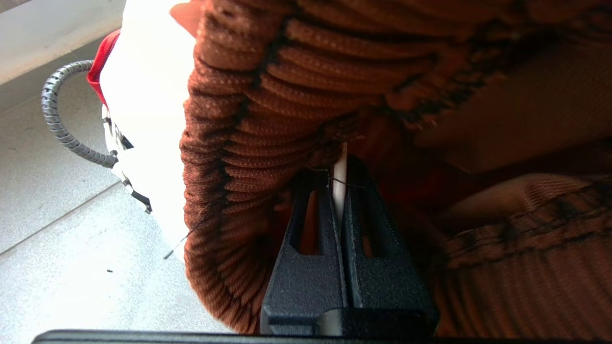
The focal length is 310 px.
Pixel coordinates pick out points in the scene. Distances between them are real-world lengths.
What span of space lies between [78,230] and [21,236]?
103mm

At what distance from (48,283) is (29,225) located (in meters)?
0.124

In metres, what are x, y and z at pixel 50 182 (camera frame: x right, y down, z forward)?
(-0.533, 0.009, 0.642)

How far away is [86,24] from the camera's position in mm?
560

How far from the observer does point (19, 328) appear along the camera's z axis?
602mm

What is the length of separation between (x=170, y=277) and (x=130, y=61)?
510 mm

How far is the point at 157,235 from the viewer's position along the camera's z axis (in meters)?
0.670

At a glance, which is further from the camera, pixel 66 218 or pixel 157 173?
pixel 66 218

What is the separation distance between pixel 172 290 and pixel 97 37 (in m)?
0.534

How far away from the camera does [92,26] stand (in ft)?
1.880

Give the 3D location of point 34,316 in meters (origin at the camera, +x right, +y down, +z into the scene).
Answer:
(-0.536, 0.272, 0.609)

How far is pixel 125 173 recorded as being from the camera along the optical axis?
36.3cm

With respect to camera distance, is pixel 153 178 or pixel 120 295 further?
pixel 120 295

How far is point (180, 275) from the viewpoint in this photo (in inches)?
26.29

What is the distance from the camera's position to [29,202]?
0.631 meters

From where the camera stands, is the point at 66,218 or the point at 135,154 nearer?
the point at 135,154

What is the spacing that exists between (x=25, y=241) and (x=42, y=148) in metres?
0.191

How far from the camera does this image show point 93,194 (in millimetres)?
655

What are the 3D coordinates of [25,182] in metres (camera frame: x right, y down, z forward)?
(-0.578, 0.009, 0.633)

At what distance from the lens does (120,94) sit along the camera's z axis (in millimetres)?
309

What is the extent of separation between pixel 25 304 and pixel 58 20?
0.541m
